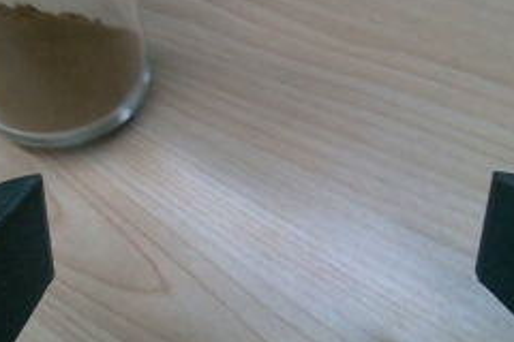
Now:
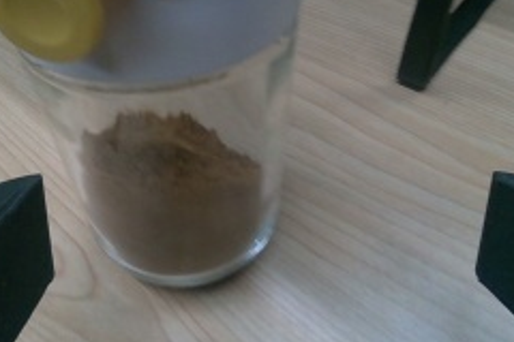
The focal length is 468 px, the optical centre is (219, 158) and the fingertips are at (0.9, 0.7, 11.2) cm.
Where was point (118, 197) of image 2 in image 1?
out of view
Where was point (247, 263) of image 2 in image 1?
[121, 124]
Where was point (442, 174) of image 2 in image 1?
[315, 47]
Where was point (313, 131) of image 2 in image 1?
[194, 19]
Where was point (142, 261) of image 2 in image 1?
[14, 120]
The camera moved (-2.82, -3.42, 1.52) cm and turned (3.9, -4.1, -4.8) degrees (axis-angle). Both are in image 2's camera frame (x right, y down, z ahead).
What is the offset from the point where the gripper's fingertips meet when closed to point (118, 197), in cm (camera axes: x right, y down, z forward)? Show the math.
Same point in image 1: out of view, so can't triangulate
Depth by eye ≈ 11.9 cm
Right of the camera = (x - centre x) × depth / focal length = (118 - 219) × 11.9 / 468 = -2.6 cm
Down from the camera = (y - centre y) × depth / focal length = (197 - 158) × 11.9 / 468 = 1.0 cm
From the fingertips = (right, down, depth) - fingertips = (-2.6, 1.0, 11.9) - (0.9, 0.7, 11.2) = (-3.5, 0.3, 0.7) cm
Is that point where the fingertips would close? maybe
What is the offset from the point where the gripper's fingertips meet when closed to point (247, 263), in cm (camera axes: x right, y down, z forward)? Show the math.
Same point in image 1: (121, 124)
Lens distortion: small
Without the rotation = (121, 124) rotated by (-3.9, 4.1, 4.8) degrees = (158, 150)
Disparity in y = 150 - 263 = -113 px
Pixels from centre = 150 - 158 = -8 px
Depth = (focal length × move down - pixels from centre × move ahead) / disparity = (468 × (-3.42) - (-8) × 1.52) / (-113) = (-1600.56 - (-12.16)) / (-113) = -1588.4 / (-113) = 14.1 cm
Right of the camera = (x - centre x) × depth / focal length = (247 - 219) × 14.1 / 468 = 0.8 cm
Down from the camera = (y - centre y) × depth / focal length = (263 - 158) × 14.1 / 468 = 3.2 cm
From the fingertips = (right, down, depth) - fingertips = (0.8, 3.2, 14.1) - (0.9, 0.7, 11.2) = (-0.1, 2.5, 2.9) cm
Is that point where the fingertips would close? no
